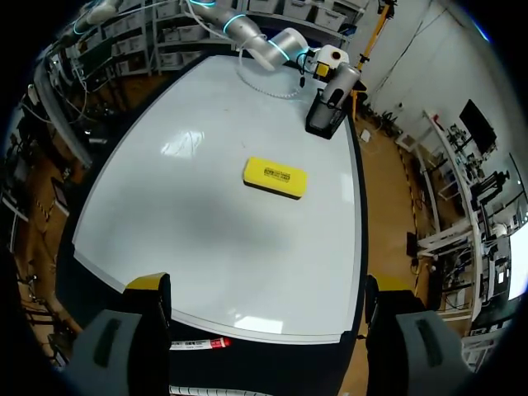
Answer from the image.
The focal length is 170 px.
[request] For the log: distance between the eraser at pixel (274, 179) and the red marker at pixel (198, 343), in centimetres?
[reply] 29.9 cm
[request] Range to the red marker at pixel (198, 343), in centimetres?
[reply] 18.0 cm
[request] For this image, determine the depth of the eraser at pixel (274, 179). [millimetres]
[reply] 295 mm
